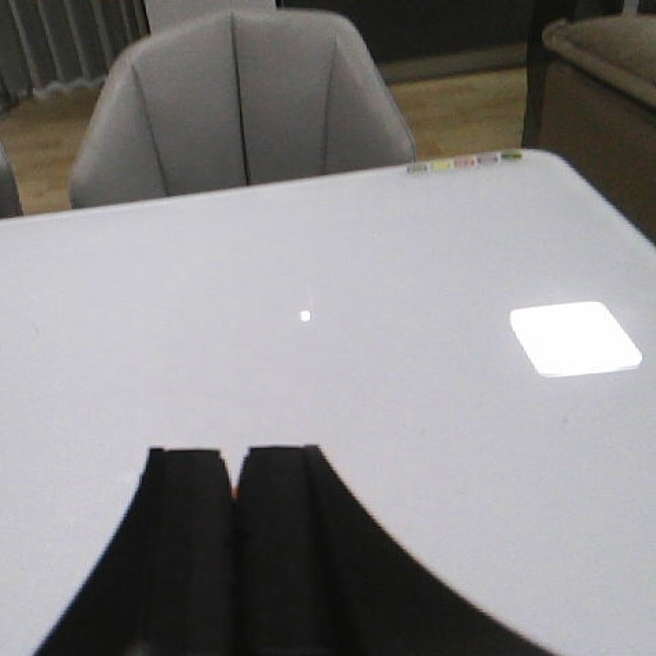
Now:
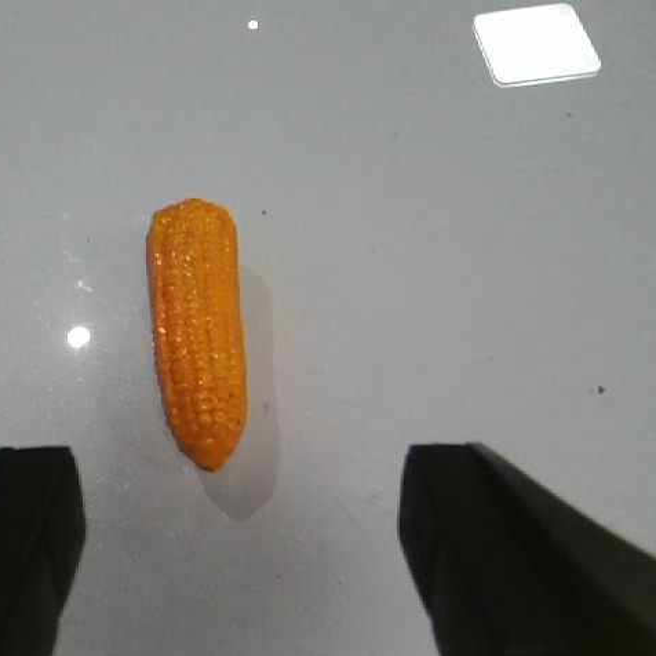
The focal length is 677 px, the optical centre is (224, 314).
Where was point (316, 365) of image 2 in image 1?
hidden
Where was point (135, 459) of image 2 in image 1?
out of view
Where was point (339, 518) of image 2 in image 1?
out of view
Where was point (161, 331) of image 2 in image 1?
hidden
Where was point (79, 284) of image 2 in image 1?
hidden
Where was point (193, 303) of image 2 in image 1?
hidden
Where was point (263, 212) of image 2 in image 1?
hidden
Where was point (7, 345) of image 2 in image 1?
hidden
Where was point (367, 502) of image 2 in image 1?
out of view
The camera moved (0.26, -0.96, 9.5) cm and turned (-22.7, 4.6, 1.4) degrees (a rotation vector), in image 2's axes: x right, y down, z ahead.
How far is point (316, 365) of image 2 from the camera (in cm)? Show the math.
In image 1: hidden, so can't triangulate
Depth by eye ≈ 32.8 cm
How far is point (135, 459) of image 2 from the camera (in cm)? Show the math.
In image 1: out of view, so can't triangulate
Depth by eye ≈ 31.3 cm
